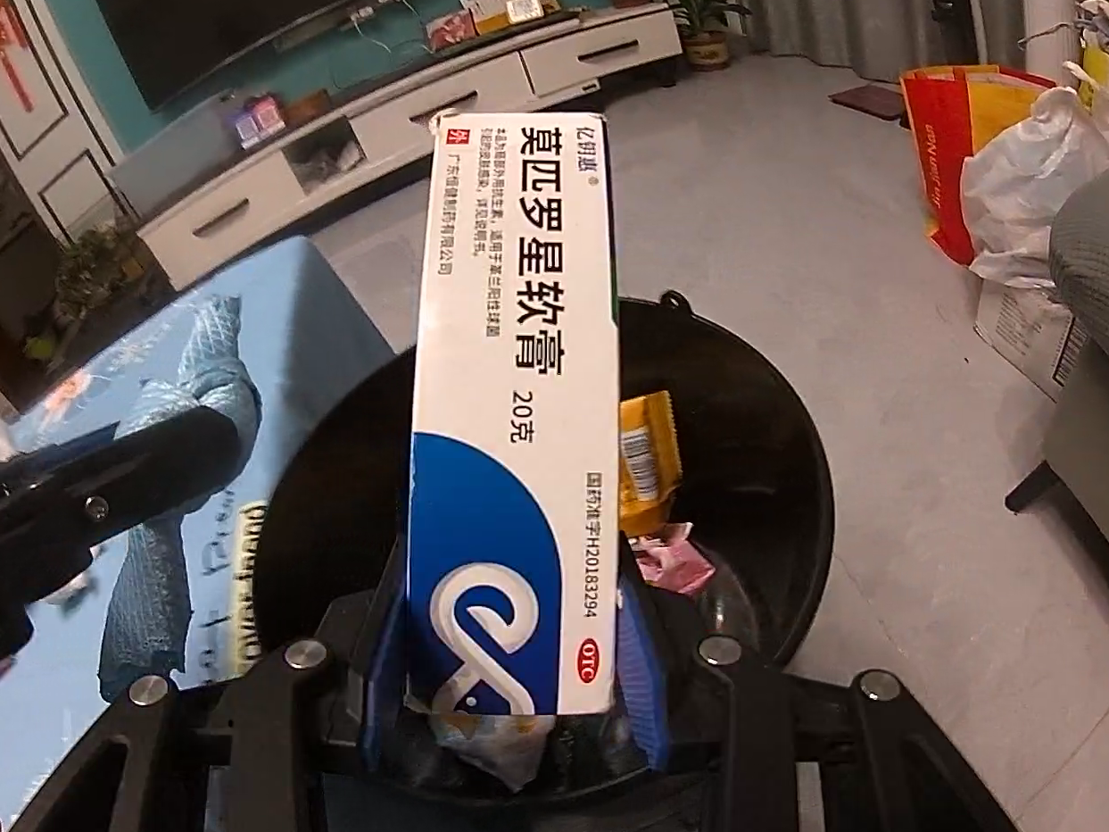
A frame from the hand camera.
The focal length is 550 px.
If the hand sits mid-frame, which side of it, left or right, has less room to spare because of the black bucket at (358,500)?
left
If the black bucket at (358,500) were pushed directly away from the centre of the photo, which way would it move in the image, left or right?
left
